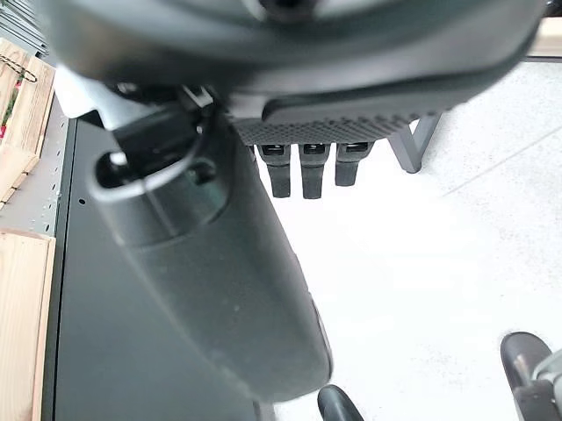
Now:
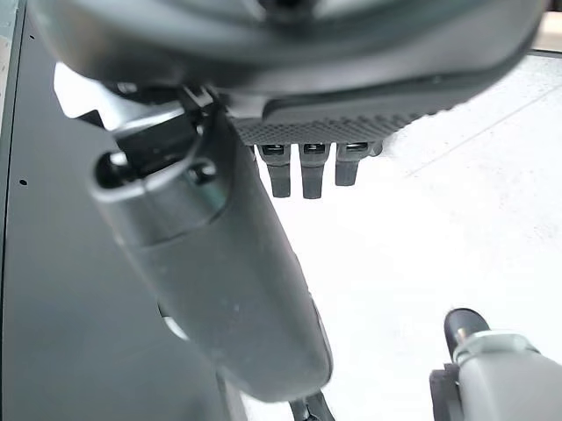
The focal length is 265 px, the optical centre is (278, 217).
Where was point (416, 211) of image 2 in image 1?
[461, 229]
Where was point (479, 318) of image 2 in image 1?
[541, 344]
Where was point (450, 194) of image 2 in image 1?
[497, 210]
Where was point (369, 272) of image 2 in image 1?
[413, 292]
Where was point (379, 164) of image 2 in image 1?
[418, 181]
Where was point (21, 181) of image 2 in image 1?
[80, 201]
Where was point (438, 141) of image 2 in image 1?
[480, 157]
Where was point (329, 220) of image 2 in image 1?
[367, 238]
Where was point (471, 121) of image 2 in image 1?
[515, 136]
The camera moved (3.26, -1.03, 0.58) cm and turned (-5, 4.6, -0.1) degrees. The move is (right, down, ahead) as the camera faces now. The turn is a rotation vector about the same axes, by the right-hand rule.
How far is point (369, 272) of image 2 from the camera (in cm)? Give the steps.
Match in image 1: (413, 292)
Lens distortion: small
Corrected for the turn = (413, 292) rotated by (5, -4.6, 0.1) degrees = (385, 266)
Disparity in x = 385 - 369 = 16 px
Pixels from centre = 385 - 278 = 107 px
Depth = (focal length · move right - pixels from centre · move ahead) / disparity = (265 · 3.26 - 107 · 0.58) / 16 = (863.9 - 62.06) / 16 = 801.84 / 16 = 50.1 cm
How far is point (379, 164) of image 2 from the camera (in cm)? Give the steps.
Match in image 1: (418, 181)
Lens distortion: small
Corrected for the turn = (418, 181) rotated by (5, -4.6, 0.1) degrees = (394, 159)
Disparity in x = 394 - 379 = 15 px
Pixels from centre = 394 - 278 = 116 px
Depth = (focal length · move right - pixels from centre · move ahead) / disparity = (265 · 3.26 - 116 · 0.58) / 15 = (863.9 - 67.28) / 15 = 796.62 / 15 = 53.1 cm
